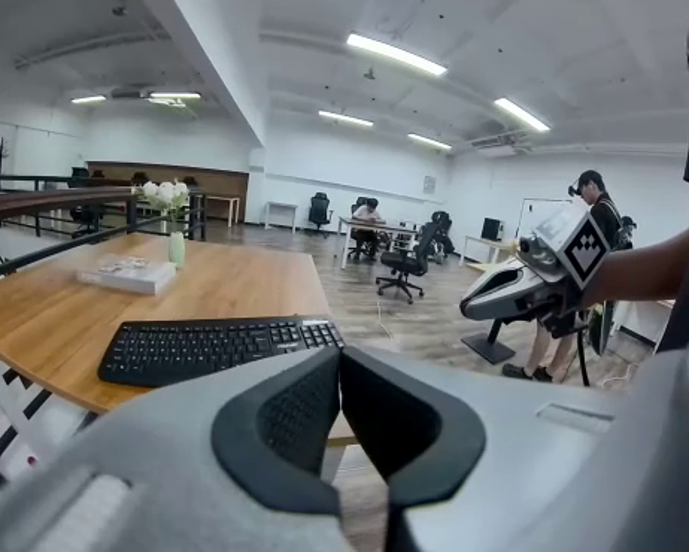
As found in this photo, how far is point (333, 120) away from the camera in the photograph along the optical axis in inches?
195.53

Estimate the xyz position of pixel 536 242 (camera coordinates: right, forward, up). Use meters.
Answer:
(0.255, 0.246, 0.036)

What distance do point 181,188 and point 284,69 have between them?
14.115 ft

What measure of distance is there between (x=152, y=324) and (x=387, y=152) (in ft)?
21.296

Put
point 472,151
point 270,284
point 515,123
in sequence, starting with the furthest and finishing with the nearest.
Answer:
point 472,151
point 515,123
point 270,284

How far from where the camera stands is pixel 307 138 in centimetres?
509.7

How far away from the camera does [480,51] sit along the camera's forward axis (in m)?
1.921

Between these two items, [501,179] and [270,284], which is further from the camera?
[501,179]

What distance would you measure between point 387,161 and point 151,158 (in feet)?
21.195

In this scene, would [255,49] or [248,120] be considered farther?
[248,120]

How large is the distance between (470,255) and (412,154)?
327.9 centimetres

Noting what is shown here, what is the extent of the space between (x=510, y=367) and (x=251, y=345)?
2021 millimetres

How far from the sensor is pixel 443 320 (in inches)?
95.06

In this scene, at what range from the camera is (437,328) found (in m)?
2.205

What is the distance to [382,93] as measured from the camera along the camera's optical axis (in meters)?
3.694

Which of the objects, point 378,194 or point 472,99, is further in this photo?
point 378,194

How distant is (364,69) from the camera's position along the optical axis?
293.1cm

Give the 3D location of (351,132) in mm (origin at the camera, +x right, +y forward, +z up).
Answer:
(202, 5233, 3834)

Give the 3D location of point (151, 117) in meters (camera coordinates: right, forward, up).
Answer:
(-5.077, 3.771, 3.935)

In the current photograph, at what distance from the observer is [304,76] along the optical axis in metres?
3.296

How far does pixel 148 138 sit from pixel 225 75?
469.9 cm

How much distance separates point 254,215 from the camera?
218.97 inches

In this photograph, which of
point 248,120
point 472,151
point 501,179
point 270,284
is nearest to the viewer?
point 270,284
